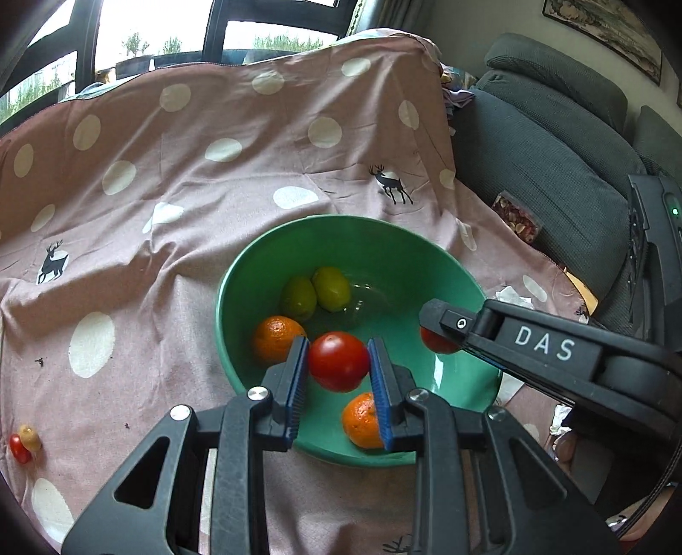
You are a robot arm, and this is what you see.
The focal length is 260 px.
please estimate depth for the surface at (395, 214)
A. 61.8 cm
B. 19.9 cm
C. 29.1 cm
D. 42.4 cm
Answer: D
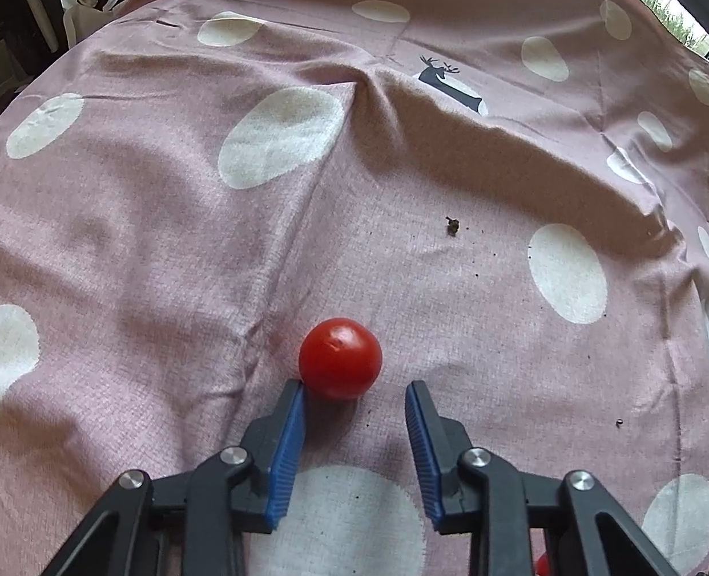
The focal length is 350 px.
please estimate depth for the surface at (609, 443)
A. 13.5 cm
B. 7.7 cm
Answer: A
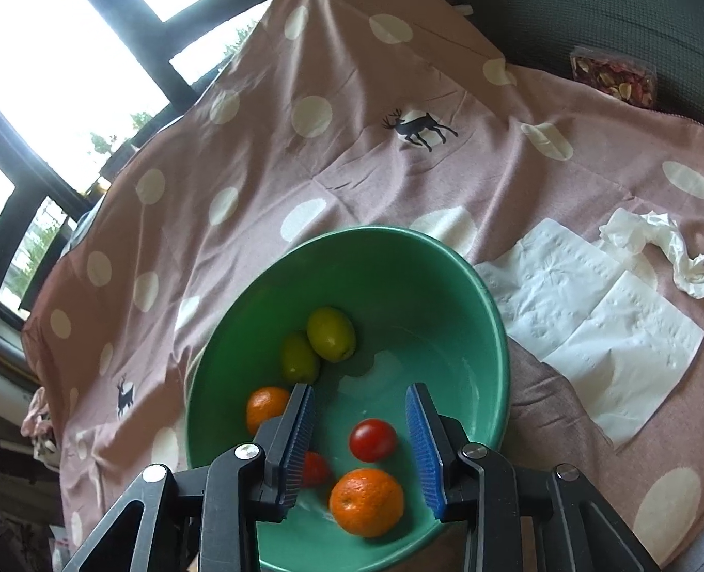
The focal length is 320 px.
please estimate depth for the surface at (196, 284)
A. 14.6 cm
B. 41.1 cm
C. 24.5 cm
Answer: B
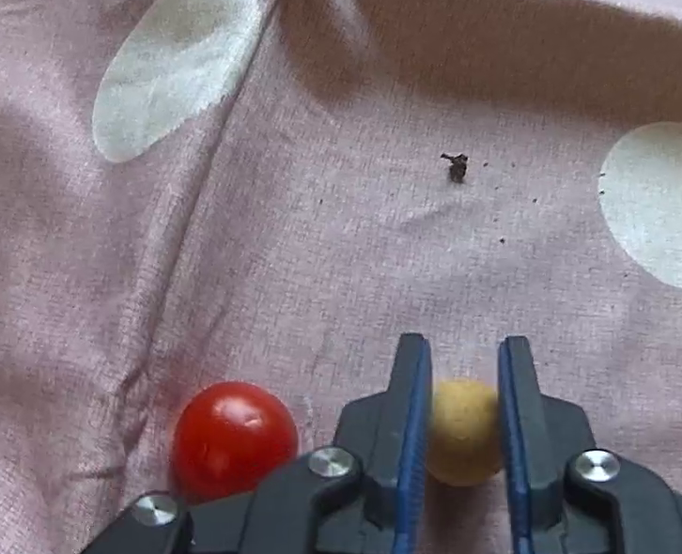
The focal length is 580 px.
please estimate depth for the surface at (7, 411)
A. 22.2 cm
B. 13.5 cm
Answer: B
